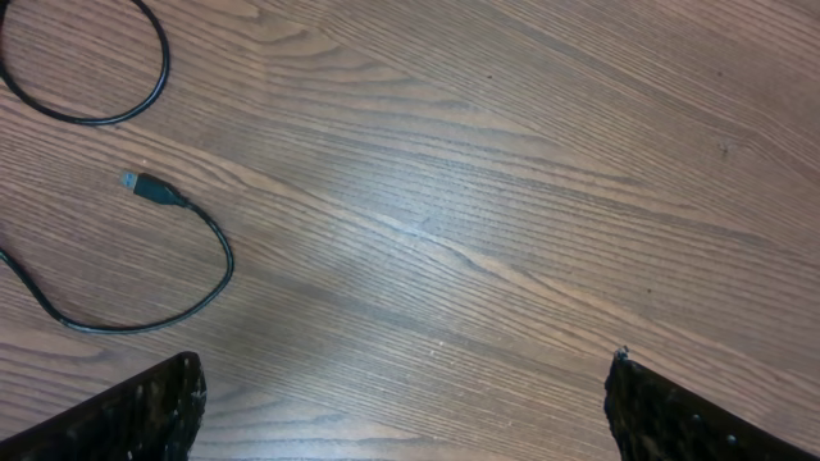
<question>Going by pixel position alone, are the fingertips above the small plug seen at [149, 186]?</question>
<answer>No.</answer>
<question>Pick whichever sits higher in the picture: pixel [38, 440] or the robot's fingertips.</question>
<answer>The robot's fingertips are higher in the picture.</answer>
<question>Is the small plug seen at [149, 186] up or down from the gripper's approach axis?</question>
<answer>It's down in the gripper's frame.</answer>
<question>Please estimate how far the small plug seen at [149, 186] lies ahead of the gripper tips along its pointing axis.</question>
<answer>Approximately 0.212 m.</answer>
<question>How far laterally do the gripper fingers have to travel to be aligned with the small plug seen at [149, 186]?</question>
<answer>I'd say 0.189 m left.</answer>
